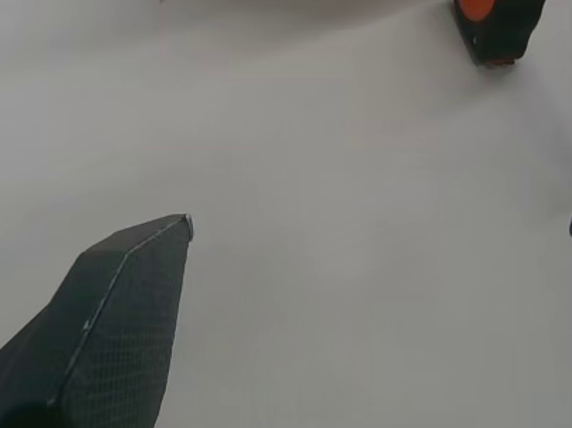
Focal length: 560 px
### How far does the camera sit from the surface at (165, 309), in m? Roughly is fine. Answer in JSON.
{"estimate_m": 0.09}

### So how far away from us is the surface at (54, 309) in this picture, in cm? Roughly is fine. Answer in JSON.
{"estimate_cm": 7}

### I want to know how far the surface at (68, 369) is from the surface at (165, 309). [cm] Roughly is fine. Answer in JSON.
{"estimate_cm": 3}

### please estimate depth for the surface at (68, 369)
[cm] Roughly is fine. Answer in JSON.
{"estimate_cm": 6}

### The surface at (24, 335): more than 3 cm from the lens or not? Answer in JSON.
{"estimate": true}

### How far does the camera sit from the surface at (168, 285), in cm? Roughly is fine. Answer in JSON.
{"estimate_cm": 9}

